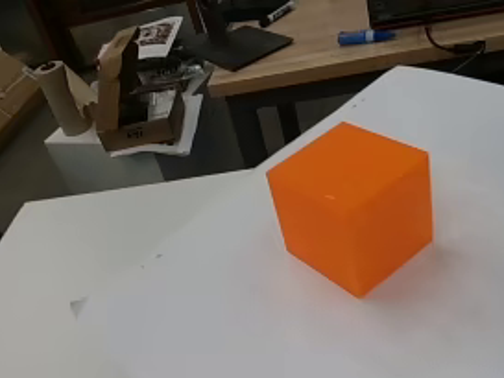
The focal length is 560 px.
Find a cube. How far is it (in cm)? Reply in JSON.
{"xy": [351, 196], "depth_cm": 22.5}
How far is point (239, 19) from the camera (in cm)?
141.5
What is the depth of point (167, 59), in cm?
171.8
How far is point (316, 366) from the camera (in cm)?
23.0
